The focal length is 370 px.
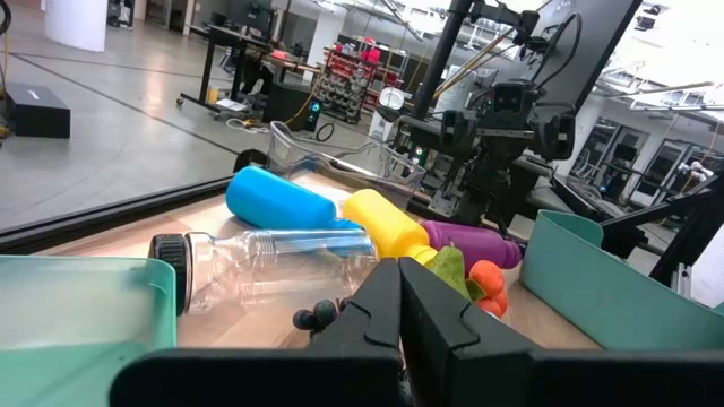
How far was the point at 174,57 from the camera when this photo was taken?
530.4 centimetres

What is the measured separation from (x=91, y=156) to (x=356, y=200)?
2.61 meters

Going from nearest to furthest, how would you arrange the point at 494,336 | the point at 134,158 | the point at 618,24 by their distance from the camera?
the point at 494,336 < the point at 618,24 < the point at 134,158

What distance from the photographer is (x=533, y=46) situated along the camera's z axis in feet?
3.27

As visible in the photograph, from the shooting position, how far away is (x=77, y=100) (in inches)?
127.33

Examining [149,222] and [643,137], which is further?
[643,137]

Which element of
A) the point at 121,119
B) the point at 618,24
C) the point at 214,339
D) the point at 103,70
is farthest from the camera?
the point at 103,70

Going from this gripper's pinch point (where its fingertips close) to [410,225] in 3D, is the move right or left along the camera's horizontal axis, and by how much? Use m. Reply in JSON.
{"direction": "right", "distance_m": 0.049}

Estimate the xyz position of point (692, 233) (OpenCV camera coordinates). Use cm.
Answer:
(58.6, 4.8, 64.8)

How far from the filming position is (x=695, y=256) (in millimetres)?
650

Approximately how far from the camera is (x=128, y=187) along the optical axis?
2194mm

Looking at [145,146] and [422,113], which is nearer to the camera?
[422,113]

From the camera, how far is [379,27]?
475.1 centimetres

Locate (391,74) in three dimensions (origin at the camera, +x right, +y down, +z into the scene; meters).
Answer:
(0.320, -1.587, 4.372)

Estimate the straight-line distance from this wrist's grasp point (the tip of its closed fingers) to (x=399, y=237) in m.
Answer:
0.36

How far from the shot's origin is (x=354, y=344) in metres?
0.06

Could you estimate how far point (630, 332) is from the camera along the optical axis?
46.8cm

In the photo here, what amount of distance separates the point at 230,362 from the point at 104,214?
1.488 feet

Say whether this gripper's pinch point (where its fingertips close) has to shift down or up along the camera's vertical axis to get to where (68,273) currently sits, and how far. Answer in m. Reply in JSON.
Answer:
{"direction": "down", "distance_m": 0.026}

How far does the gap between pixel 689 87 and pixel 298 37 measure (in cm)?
491.6

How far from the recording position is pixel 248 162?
65.8 centimetres

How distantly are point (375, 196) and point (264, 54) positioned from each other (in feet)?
14.18

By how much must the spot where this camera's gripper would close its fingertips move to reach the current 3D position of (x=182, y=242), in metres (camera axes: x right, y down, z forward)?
(-0.156, 0.010, 0.182)

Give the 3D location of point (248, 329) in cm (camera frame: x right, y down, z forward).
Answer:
(-10.6, 11.2, 33.1)

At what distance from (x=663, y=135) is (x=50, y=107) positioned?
6.14 m

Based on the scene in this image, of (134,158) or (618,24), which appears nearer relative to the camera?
(618,24)

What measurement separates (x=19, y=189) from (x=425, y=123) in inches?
81.76
